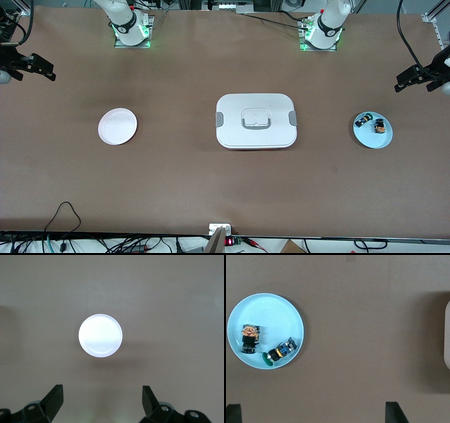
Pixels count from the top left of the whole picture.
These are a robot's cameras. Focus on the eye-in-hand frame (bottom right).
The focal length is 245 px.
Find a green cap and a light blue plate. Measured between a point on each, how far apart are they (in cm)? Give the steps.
Green cap: at (267, 359), depth ≈ 58.3 cm
Light blue plate: at (263, 308), depth ≈ 59.3 cm
Offset across the image ≈ 12.3 cm
Depth offset = 59.3 − 58.3 = 1.0 cm
Distance = √(offset across the image² + depth offset²) = √(12.3² + 1.0²) = 12.3 cm
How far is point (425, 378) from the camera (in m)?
0.606
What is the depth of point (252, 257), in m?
0.585
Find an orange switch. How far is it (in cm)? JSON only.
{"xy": [251, 339], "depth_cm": 57.5}
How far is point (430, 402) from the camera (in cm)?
61.1
